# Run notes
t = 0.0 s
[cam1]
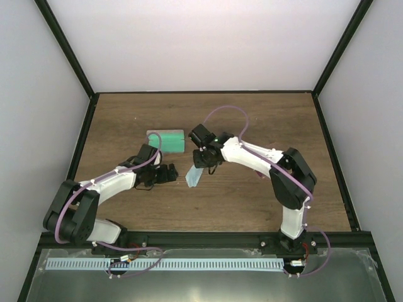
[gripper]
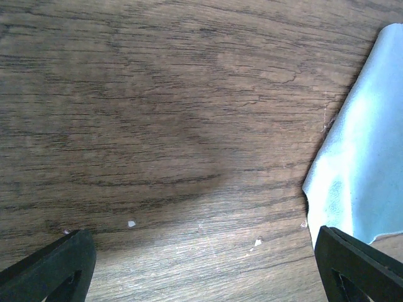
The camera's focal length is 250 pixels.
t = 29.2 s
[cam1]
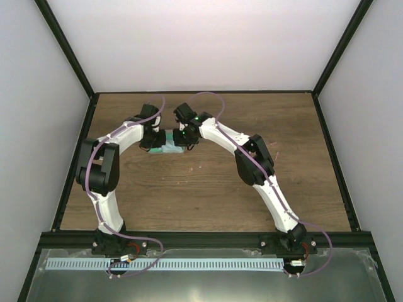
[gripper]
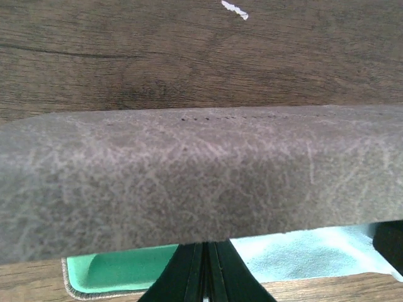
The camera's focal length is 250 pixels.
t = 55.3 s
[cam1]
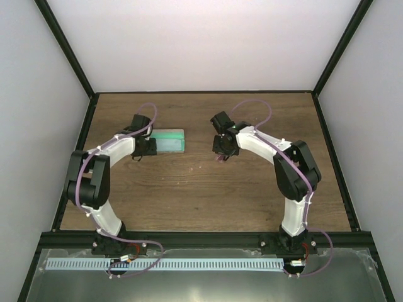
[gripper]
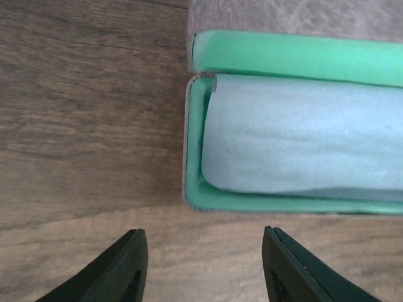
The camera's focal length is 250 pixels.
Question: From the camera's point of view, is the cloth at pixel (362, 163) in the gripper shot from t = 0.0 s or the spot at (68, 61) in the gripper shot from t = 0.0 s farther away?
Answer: the cloth at pixel (362, 163) in the gripper shot from t = 0.0 s

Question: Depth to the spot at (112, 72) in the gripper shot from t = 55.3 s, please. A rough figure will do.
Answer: 130 millimetres

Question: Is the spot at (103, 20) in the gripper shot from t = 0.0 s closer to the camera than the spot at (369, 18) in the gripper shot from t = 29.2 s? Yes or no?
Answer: yes

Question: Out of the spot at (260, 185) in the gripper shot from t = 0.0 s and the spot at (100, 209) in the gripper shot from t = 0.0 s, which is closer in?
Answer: the spot at (100, 209) in the gripper shot from t = 0.0 s

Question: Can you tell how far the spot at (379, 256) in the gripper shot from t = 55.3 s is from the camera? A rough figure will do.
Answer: 142 millimetres

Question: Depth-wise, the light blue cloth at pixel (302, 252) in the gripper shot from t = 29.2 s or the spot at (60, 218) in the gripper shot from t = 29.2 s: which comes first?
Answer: the spot at (60, 218) in the gripper shot from t = 29.2 s

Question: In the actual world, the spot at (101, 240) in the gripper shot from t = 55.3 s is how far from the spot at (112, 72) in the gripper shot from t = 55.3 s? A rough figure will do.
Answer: 90 millimetres

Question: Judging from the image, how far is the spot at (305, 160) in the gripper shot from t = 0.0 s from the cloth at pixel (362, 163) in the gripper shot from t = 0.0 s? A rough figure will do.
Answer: 50 millimetres

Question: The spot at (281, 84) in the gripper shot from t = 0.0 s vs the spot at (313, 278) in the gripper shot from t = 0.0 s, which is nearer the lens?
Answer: the spot at (281, 84) in the gripper shot from t = 0.0 s

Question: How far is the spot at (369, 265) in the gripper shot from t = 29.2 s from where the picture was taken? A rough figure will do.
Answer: 133 millimetres

